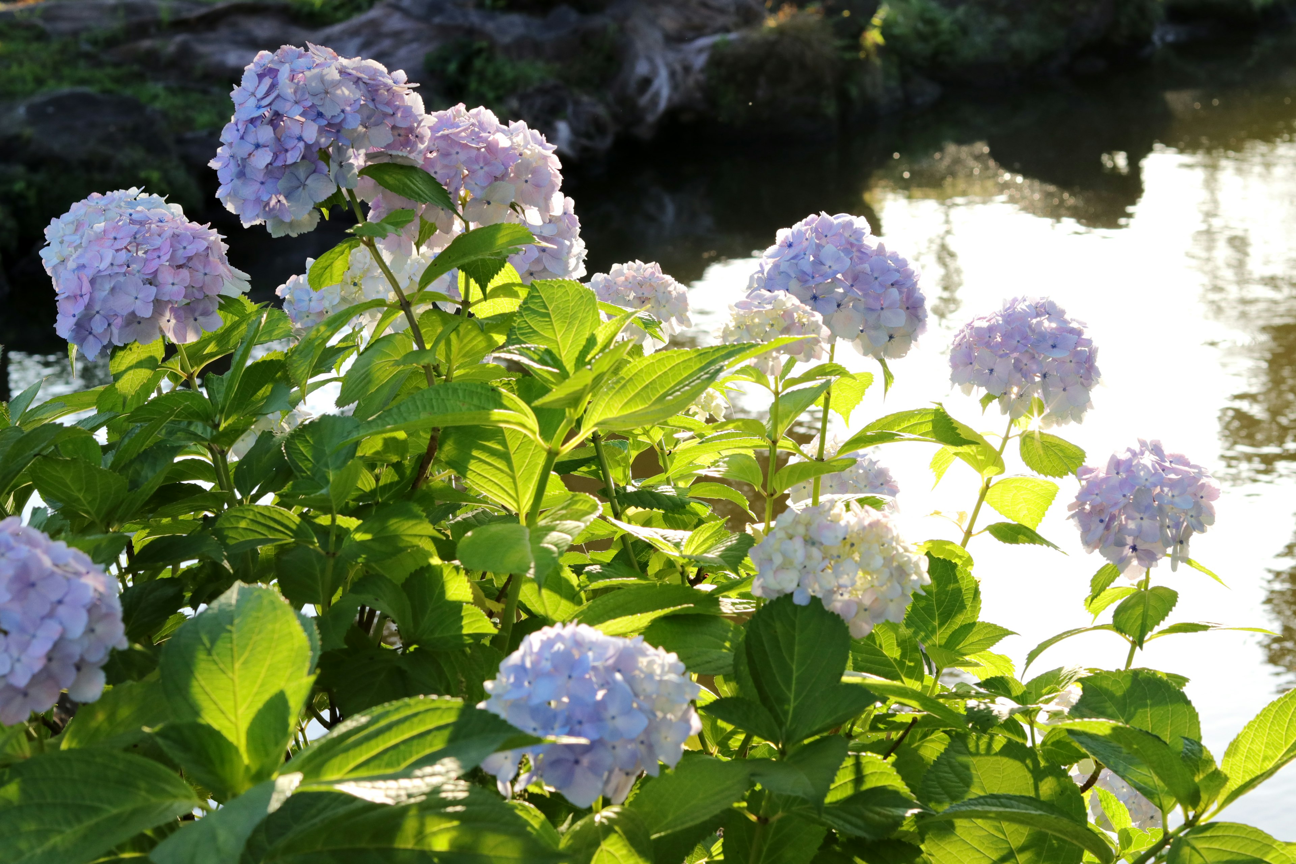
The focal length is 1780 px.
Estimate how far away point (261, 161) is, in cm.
140.8
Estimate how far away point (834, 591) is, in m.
1.239
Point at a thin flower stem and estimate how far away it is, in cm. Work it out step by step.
Pixel: (823, 429)
Endpoints: (814, 504), (835, 340)
Size in the image = √((835 - 814)² + (504 - 340)²) = 165 px
Actual size ≈ 14.0 cm
Depth = focal length · actual size / size in the image = 1780 · 14.0 / 165 = 151.0 cm
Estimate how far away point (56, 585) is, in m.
1.058
